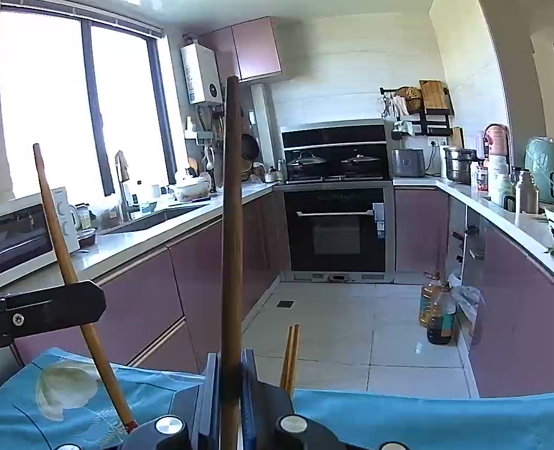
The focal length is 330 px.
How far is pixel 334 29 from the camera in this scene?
2.560 m

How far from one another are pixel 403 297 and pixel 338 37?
2248 millimetres

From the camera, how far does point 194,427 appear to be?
71 mm

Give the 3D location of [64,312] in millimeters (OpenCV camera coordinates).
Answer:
(-87, 33, 110)

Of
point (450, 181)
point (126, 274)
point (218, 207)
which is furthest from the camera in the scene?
point (450, 181)

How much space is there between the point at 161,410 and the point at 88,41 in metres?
2.139

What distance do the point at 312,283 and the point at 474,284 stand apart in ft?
4.427

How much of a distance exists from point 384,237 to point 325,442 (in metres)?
2.405

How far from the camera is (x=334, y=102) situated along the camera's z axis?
8.980 feet

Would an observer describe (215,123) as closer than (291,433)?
No

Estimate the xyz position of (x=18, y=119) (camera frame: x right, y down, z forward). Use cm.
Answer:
(-119.4, -58.7, 115.1)

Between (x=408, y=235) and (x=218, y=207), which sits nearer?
(x=218, y=207)

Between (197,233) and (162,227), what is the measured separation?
218 mm

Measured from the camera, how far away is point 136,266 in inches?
40.46

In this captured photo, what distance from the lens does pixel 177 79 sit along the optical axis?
2.324 m

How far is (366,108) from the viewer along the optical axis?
104.97 inches

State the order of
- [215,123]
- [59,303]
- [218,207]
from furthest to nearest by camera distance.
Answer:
[215,123]
[218,207]
[59,303]

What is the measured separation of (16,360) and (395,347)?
1.707 metres

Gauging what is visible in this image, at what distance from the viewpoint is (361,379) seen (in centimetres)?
140.8

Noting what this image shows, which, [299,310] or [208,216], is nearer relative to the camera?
[208,216]

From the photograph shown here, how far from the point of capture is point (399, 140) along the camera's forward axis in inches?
103.37

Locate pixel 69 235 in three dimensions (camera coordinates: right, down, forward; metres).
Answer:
(-0.712, 0.013, 0.966)

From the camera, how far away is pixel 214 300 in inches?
61.45
